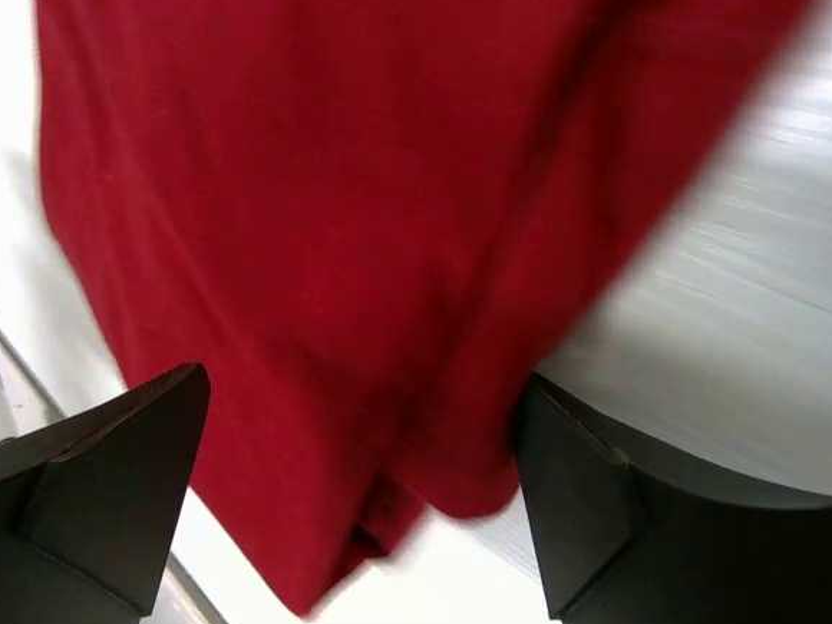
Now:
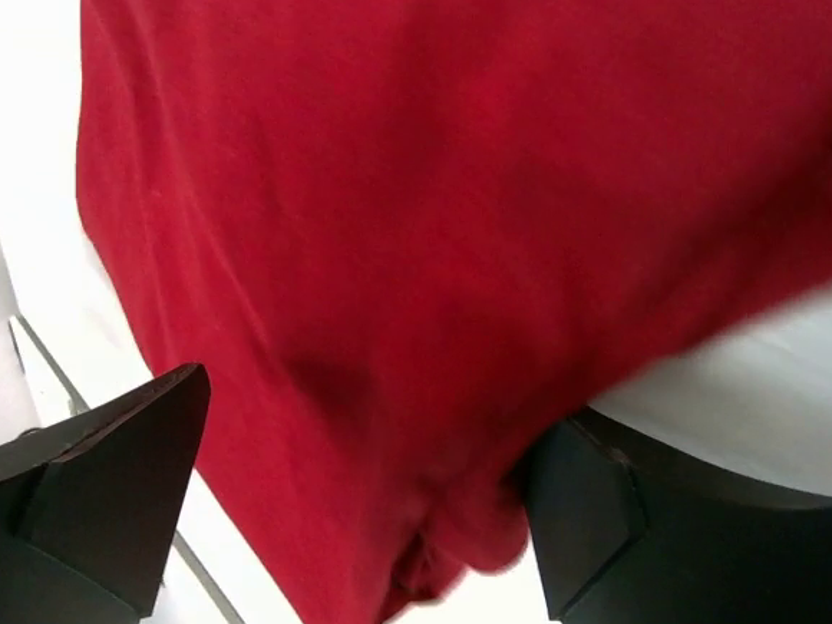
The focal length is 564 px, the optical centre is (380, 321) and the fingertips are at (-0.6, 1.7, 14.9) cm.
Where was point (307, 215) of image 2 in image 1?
[232, 164]
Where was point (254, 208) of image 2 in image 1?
[187, 163]
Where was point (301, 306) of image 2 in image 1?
[241, 260]
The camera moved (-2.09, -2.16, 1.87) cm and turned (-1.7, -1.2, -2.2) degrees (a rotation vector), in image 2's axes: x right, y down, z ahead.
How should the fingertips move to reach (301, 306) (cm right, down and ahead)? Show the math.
Match in image 1: (241, 260)
Lens distortion: small
Without the rotation = (241, 260) rotated by (1.7, 1.2, 2.2) degrees = (256, 238)
Shift in y = 238 - 306 = -68 px
Pixels from centre = 238 - 321 = -83 px
Depth = (focal length × move down - pixels from centre × move ahead) / shift = (564 × (-2.16) - (-83) × 1.87) / (-68) = (-1218.24 - (-155.21)) / (-68) = -1063.03 / (-68) = 15.6 cm
Right of the camera = (x - centre x) × depth / focal length = (301 - 380) × 15.6 / 564 = -2.2 cm
Down from the camera = (y - centre y) × depth / focal length = (306 - 321) × 15.6 / 564 = -0.4 cm
From the fingertips = (right, down, depth) - fingertips = (-2.2, -0.4, 15.6) - (-0.6, 1.7, 14.9) = (-1.6, -2.1, 0.7) cm
Between the fingers? no
